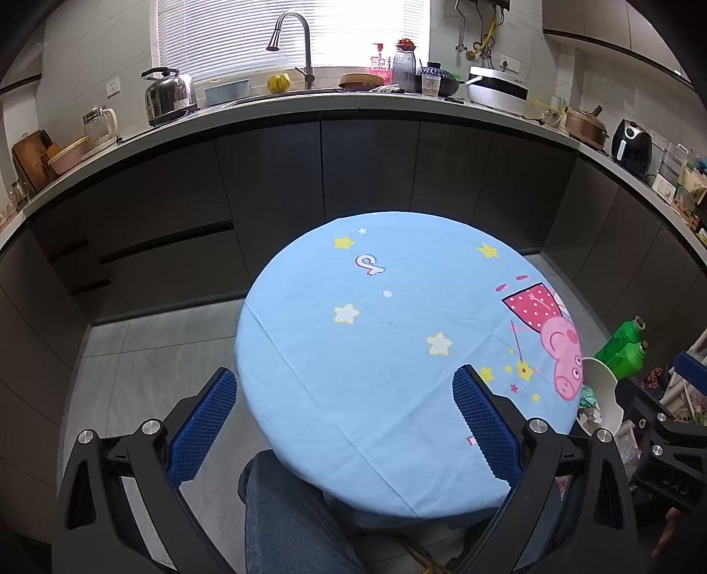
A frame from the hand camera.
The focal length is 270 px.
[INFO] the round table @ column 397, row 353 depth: 342 mm.
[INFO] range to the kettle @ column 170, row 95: 679 mm.
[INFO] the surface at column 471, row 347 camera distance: 345 mm.
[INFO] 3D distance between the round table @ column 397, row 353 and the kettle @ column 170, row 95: 1219 mm.
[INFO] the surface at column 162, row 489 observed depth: 41 mm.
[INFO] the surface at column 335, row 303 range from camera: 401 mm.
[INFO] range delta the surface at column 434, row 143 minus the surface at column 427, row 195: -163 mm.
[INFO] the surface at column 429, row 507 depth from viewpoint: 206 mm.
